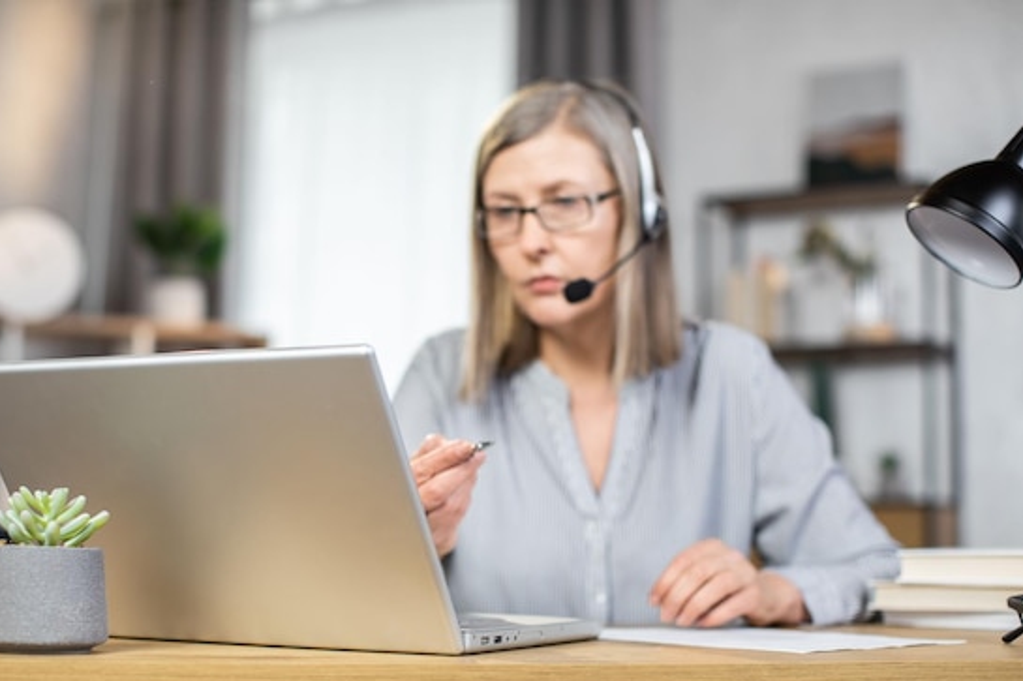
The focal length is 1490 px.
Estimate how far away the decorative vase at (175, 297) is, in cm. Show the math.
Edge pixels: (145, 300), (206, 300)
Real span ~ 19.3 cm
Apparent span = 206 - 145 = 61 px
Depth = focal length * real span / apparent span = 1490 * 19.3 / 61 = 471.4 cm
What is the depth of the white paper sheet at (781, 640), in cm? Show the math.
Edge pixels: (600, 638), (964, 643)
Real span ~ 28.3 cm
Apparent span = sqrt((964 - 600)**2 + (643 - 638)**2) = 364 px
Depth = focal length * real span / apparent span = 1490 * 28.3 / 364 = 115.8 cm
